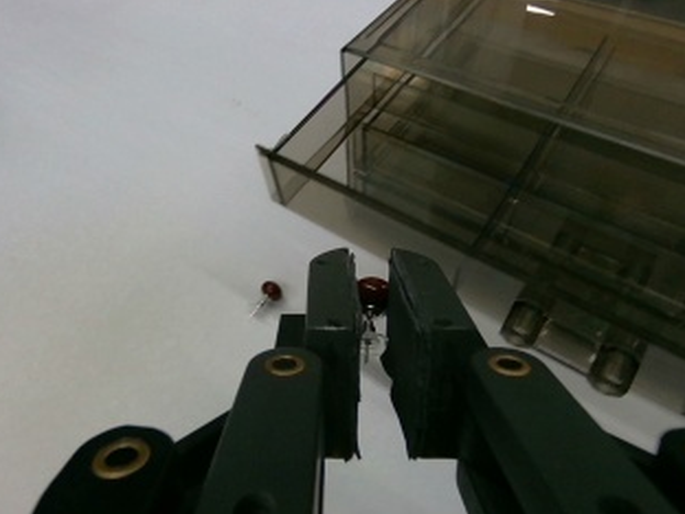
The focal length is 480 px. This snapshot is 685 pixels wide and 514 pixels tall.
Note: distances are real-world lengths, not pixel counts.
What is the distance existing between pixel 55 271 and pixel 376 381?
0.186 m

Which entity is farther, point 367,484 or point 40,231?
point 40,231

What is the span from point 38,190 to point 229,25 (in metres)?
0.200

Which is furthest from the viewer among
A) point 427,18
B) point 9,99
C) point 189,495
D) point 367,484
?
point 9,99

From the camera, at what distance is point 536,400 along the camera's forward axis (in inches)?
2.46

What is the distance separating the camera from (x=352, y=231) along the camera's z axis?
168 millimetres

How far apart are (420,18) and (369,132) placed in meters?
0.053

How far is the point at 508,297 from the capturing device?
0.139 metres

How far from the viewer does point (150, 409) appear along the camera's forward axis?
0.699 feet

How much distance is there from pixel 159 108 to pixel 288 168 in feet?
0.723

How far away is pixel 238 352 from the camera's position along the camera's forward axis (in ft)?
0.744

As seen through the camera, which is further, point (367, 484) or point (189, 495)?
point (367, 484)

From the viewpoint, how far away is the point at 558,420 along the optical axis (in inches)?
2.32

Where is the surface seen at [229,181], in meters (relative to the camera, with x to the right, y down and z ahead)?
(-0.069, -0.046, 0.290)

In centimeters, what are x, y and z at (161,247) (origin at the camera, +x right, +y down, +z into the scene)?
(-10.2, -0.6, 26.4)

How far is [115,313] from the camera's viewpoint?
9.55 inches

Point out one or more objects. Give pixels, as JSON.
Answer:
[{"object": "smoky transparent drawer box", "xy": [578, 135]}]

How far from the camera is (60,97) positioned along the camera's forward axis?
34.7 centimetres
